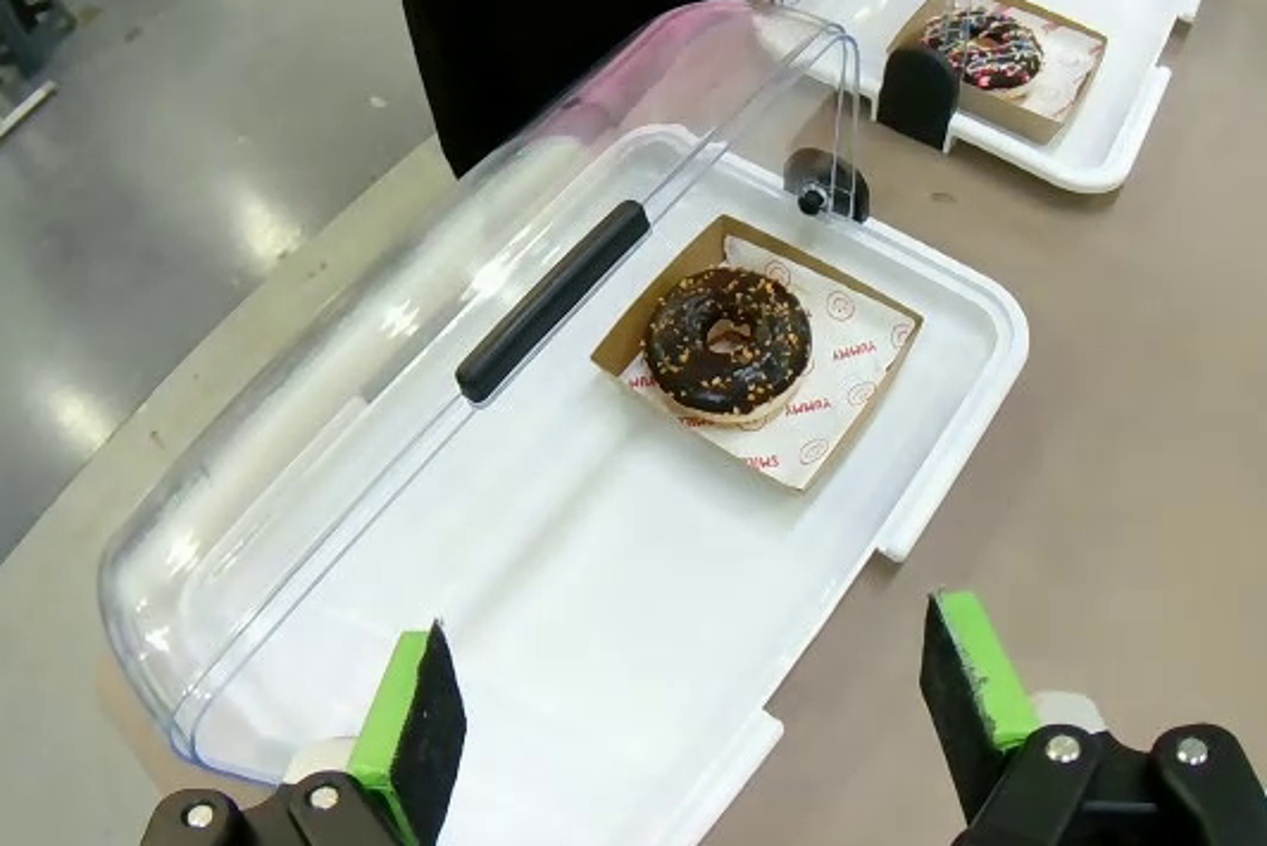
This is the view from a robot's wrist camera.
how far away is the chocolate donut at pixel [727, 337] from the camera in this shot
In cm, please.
48.2cm
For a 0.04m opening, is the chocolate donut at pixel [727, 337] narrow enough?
no
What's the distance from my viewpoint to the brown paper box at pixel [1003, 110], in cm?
56.1cm
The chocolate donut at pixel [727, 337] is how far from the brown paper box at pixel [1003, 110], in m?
0.275m
